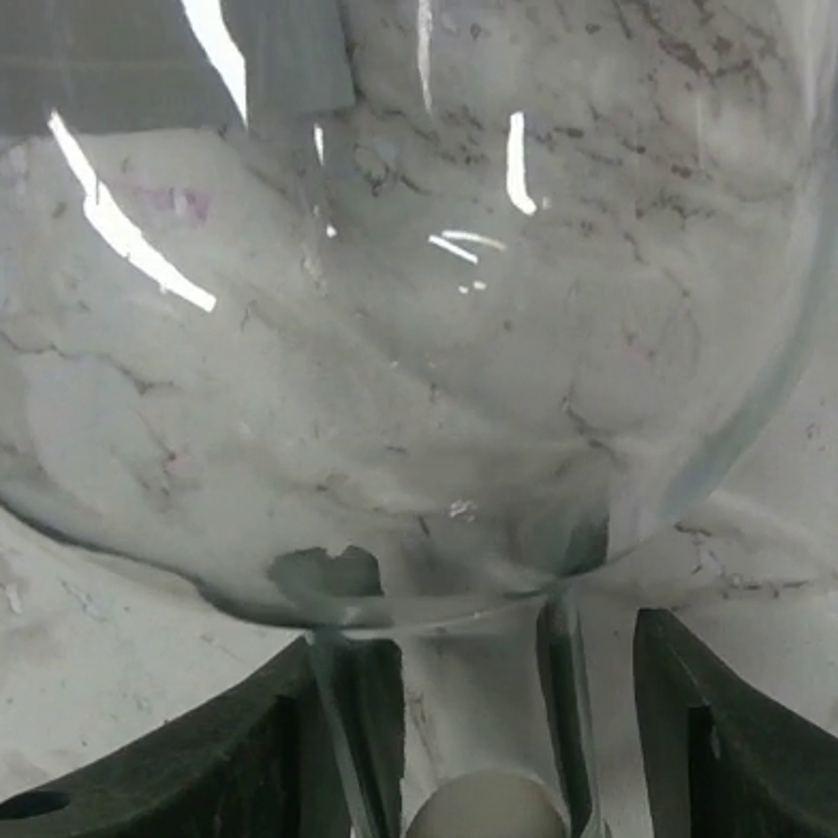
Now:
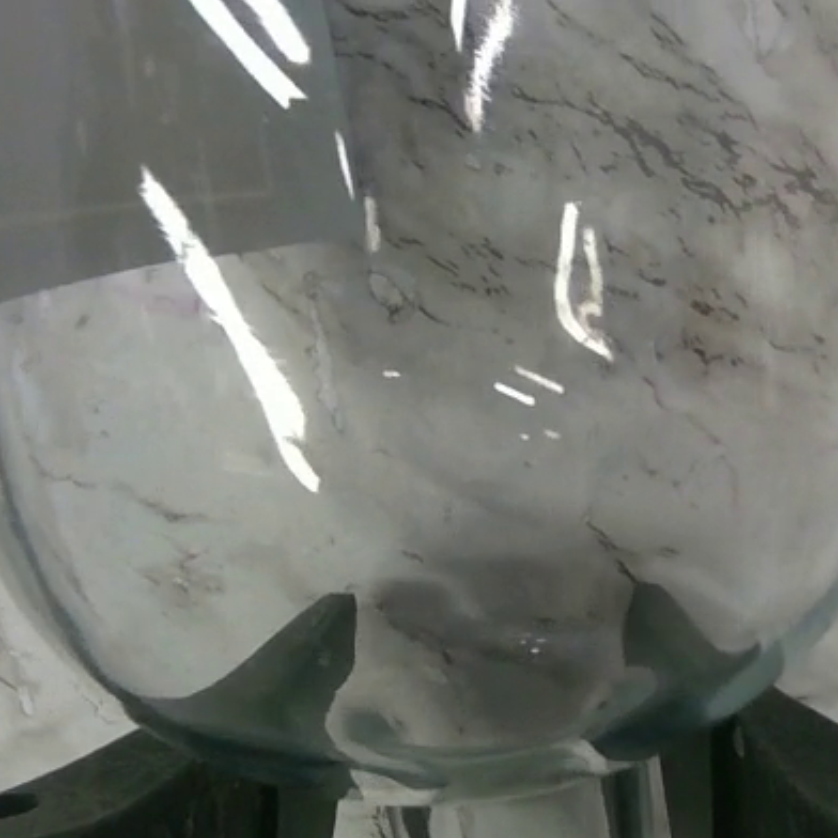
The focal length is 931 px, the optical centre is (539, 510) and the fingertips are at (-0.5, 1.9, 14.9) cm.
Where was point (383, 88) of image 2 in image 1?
out of view
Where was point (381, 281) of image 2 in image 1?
[366, 154]
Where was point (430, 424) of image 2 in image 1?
[412, 287]
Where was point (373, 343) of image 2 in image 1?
[357, 215]
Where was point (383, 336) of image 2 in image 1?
[367, 208]
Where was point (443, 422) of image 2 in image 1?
[425, 284]
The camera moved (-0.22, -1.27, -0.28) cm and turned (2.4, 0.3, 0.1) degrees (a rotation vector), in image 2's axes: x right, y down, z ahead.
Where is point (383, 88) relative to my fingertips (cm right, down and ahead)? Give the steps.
Same point in image 1: out of view, so can't triangulate
Depth by eye ≈ 13.2 cm
Right of the camera = (x − centre x) × depth ÷ focal length = (383 − 539) × 13.2 ÷ 931 = -2.2 cm
Down from the camera = (y − centre y) × depth ÷ focal length = (88 − 510) × 13.2 ÷ 931 = -6.0 cm
From the fingertips = (right, down, depth) − fingertips = (-2.2, -6.0, 13.2) − (-0.5, 1.9, 14.9) = (-1.7, -7.9, -1.7) cm
Is that point where the fingertips would close? no
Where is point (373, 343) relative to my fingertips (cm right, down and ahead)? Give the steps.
Same point in image 1: (357, 215)
Lens distortion: small
Without the rotation = (357, 215) rotated by (-2.4, -0.3, -0.1) degrees = (354, 257)
Shift in y = 257 − 343 = -86 px
Pixels from centre = 257 − 510 = -253 px
Depth = (focal length × move down − pixels from centre × move ahead) ÷ shift = (931 × (-1.27) − (-253) × (-0.28)) ÷ (-86) = (-1182.37 − 70.84) ÷ (-86) = -1253.21 ÷ (-86) = 14.6 cm
Right of the camera = (x − centre x) × depth ÷ focal length = (373 − 539) × 14.6 ÷ 931 = -2.6 cm
Down from the camera = (y − centre y) × depth ÷ focal length = (343 − 510) × 14.6 ÷ 931 = -2.6 cm
From the fingertips = (right, down, depth) − fingertips = (-2.6, -2.6, 14.6) − (-0.5, 1.9, 14.9) = (-2.1, -4.5, -0.3) cm
Is that point where the fingertips would close? no
